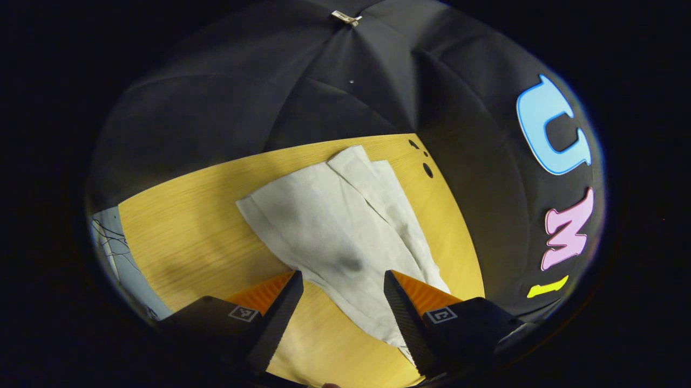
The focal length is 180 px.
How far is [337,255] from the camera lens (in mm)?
168

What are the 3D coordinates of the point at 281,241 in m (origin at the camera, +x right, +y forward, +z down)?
(-0.059, 0.146, 0.046)

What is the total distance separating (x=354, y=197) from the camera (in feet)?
0.719

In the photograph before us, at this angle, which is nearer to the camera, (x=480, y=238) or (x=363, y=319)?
(x=363, y=319)

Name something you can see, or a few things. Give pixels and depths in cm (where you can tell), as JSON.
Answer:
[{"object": "trousers", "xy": [334, 226], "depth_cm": 17.9}, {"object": "counter", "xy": [183, 216]}]

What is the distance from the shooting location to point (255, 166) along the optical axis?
15.8 centimetres

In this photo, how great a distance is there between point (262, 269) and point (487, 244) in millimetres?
772

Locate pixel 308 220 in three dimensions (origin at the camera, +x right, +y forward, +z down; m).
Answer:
(-0.037, 0.167, 0.026)

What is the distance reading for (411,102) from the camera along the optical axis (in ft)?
1.668

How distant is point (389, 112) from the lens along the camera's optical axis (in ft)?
1.882

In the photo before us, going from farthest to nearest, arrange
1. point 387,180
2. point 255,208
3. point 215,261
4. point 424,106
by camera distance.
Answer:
point 424,106
point 387,180
point 255,208
point 215,261

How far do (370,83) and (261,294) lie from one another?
25.87 inches

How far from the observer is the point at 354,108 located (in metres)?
0.569

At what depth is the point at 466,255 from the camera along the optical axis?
47.0cm

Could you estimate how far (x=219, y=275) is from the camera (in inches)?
3.91

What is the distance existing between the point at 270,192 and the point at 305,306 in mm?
131

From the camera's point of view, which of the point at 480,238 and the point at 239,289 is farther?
the point at 480,238

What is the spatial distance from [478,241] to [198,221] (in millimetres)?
836
